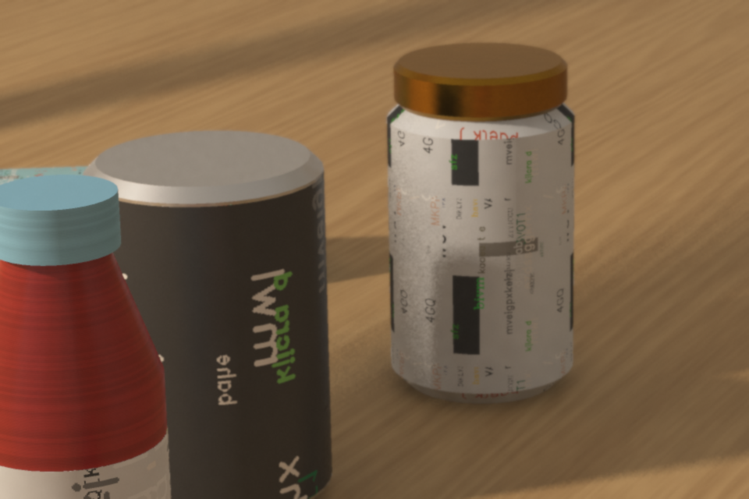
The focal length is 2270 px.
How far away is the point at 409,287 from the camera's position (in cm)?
79.1

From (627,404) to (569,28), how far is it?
0.63 m

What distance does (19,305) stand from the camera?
20.41 inches

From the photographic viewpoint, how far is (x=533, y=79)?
76.4cm

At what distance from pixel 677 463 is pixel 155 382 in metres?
0.26

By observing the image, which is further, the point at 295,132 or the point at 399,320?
the point at 295,132

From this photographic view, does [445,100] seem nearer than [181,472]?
No

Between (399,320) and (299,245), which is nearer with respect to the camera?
(299,245)

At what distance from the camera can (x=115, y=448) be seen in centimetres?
52.3

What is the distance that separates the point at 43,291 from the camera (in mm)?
517

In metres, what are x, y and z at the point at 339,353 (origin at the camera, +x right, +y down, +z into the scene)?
(-0.013, 0.039, 0.848)

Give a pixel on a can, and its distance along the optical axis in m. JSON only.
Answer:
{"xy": [232, 305], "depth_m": 0.674}

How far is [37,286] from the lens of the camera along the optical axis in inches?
20.35

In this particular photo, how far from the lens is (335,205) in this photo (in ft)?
3.40

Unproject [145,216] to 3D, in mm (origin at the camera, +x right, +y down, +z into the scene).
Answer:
(-67, -10, 668)

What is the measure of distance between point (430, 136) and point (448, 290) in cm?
5.4

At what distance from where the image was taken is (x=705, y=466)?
2.426ft

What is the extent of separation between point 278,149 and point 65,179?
0.580 feet
